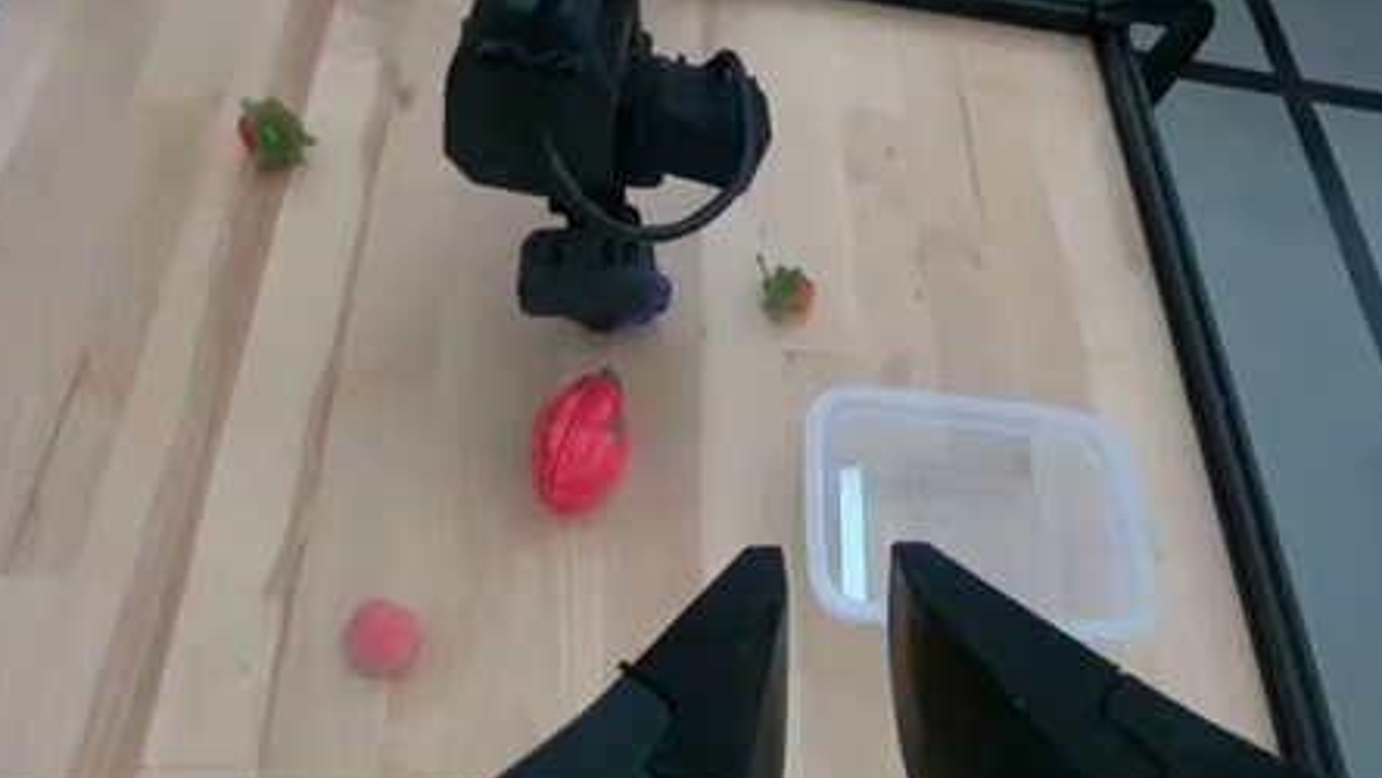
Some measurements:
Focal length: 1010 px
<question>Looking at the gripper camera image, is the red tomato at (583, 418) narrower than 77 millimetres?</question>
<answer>yep</answer>
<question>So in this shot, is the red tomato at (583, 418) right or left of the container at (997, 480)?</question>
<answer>left</answer>
